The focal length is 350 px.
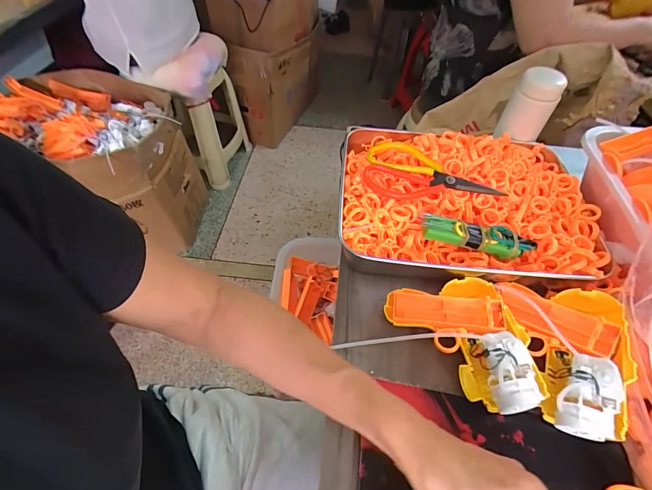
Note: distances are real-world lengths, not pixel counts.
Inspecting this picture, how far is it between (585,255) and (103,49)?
1413 millimetres

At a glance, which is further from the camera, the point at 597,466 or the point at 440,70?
the point at 440,70

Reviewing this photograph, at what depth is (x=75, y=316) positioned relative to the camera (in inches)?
7.64

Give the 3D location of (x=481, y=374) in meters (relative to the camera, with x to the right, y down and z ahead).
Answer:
(0.148, 0.123, 0.331)

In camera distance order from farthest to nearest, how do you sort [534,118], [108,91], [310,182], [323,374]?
1. [310,182]
2. [108,91]
3. [534,118]
4. [323,374]

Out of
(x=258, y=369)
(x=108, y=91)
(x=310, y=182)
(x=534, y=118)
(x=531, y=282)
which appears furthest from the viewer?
(x=310, y=182)

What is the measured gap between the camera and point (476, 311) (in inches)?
14.42

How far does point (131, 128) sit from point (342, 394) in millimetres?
1083

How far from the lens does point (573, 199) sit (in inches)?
16.95

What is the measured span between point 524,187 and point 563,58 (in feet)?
1.59

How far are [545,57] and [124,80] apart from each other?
1.26 meters

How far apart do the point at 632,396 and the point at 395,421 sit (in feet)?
0.84

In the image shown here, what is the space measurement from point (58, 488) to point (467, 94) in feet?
2.94

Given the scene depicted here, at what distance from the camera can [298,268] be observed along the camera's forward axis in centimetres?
69.9

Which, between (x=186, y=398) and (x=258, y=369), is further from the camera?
(x=186, y=398)

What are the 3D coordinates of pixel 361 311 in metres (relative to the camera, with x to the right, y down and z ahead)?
(0.040, 0.075, 0.390)

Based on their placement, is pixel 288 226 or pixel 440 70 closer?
pixel 440 70

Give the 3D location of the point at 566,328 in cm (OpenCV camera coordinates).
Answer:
(23.8, 8.3, 34.3)

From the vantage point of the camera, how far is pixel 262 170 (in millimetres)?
1585

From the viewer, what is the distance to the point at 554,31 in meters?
0.76

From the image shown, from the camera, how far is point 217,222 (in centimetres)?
138.0

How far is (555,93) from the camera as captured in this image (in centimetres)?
46.9

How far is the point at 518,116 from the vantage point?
486 millimetres
